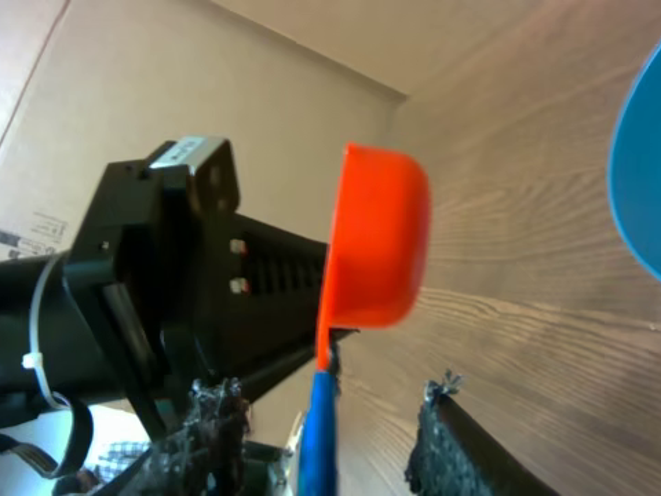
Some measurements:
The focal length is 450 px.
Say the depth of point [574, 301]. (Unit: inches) approximately 13.8 in
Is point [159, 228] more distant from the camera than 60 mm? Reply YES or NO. YES
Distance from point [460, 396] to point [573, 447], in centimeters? approximately 14.4 cm
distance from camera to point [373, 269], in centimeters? approximately 13.2 cm
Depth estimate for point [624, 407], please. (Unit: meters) approximately 0.288 m
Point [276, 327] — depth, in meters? approximately 0.145 m
